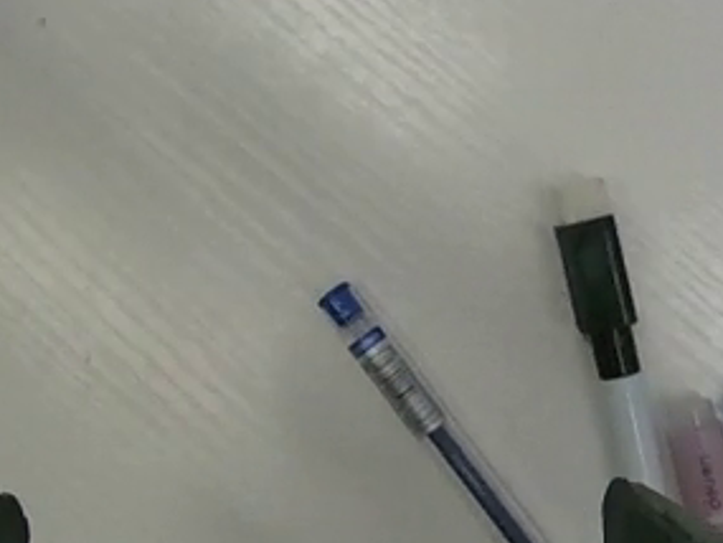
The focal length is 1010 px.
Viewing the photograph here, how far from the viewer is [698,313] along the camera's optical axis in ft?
0.692

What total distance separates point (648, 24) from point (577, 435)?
0.284ft

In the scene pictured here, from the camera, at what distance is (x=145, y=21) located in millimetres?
227

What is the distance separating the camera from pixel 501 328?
217 millimetres

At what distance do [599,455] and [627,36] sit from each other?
88 millimetres

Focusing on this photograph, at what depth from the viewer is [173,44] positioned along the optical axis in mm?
227

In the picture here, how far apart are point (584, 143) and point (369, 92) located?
1.85 inches

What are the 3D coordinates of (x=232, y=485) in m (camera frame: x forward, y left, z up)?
(0.227, 0.030, -0.049)

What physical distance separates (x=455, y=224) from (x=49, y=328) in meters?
0.097

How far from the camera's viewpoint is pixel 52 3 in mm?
230

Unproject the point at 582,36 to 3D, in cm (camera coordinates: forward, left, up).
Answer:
(21.4, -4.5, 4.8)

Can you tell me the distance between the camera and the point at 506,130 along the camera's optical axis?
21.6 centimetres

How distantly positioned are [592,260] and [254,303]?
2.92 inches

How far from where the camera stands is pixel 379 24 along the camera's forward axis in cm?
22.0

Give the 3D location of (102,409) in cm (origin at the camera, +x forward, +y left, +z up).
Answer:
(23.1, 6.0, -3.2)

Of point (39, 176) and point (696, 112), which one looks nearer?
point (696, 112)

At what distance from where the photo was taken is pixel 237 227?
0.225 meters

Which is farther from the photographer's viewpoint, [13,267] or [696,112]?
[13,267]

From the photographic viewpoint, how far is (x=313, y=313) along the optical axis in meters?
0.223

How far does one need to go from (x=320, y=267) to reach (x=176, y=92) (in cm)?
5.0
